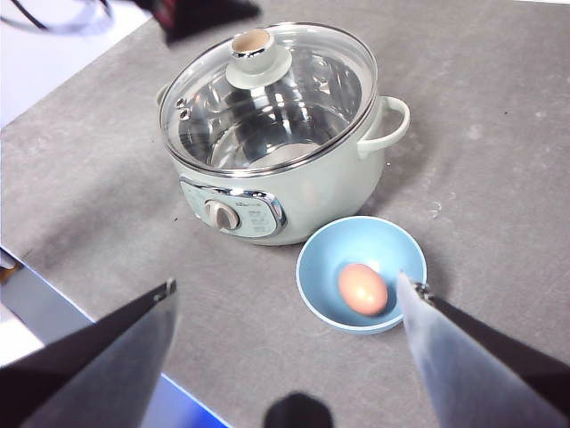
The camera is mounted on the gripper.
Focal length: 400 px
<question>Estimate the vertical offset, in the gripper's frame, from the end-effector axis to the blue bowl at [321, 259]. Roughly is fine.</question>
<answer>Down: 12 cm.</answer>
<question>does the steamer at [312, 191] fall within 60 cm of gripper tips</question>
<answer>Yes.</answer>
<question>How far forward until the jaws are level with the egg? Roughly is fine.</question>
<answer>Approx. 21 cm.</answer>
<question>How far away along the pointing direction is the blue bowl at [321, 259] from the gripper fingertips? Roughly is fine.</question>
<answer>Approx. 25 cm.</answer>
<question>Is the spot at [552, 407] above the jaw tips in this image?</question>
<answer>No.</answer>
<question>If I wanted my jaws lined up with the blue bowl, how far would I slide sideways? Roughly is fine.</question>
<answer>Right: 3 cm.</answer>
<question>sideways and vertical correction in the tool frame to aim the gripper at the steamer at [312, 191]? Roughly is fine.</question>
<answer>Right: 2 cm / down: 5 cm.</answer>
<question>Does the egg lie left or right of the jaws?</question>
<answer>Right.</answer>
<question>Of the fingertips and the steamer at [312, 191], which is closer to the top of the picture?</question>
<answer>The steamer at [312, 191].</answer>
